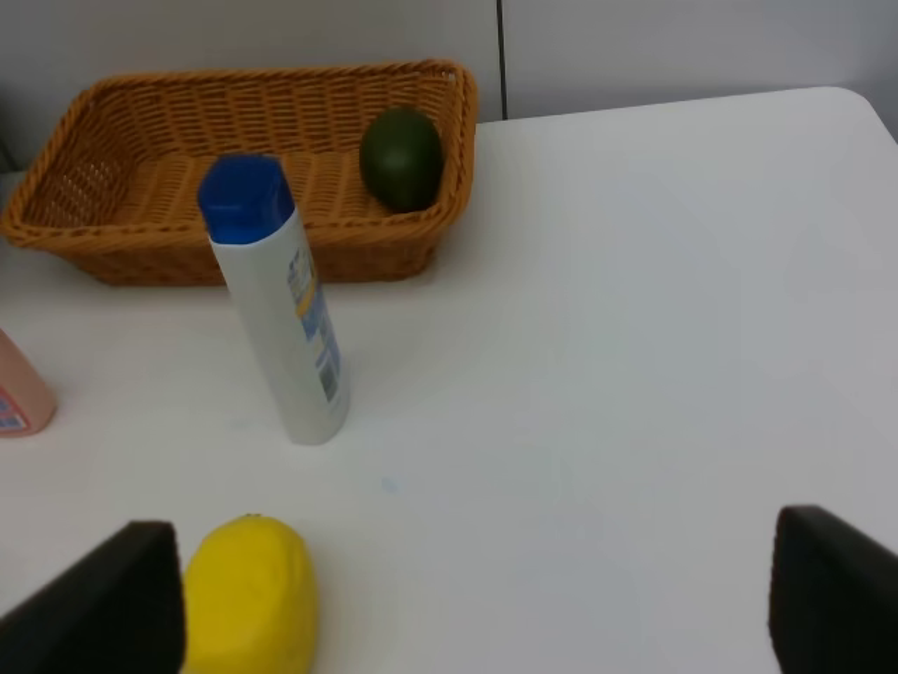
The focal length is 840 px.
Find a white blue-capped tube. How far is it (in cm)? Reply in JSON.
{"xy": [288, 316], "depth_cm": 39.9}
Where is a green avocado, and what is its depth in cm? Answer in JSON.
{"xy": [403, 157], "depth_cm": 55.8}
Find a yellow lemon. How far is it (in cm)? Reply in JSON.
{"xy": [250, 597], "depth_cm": 35.6}
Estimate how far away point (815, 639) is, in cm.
10.6
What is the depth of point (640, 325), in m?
0.51
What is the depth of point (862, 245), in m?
0.53
